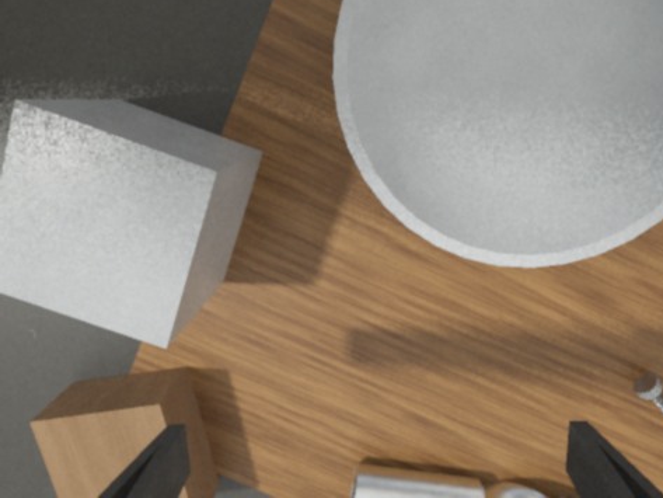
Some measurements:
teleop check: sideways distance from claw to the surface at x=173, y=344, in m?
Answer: left 0.060m
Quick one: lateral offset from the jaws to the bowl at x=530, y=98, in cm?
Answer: right 3.9cm
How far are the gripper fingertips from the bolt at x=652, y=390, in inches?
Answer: 3.5in
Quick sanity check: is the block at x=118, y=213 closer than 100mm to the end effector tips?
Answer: yes
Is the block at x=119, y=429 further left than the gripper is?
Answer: yes
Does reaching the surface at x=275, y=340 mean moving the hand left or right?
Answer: left
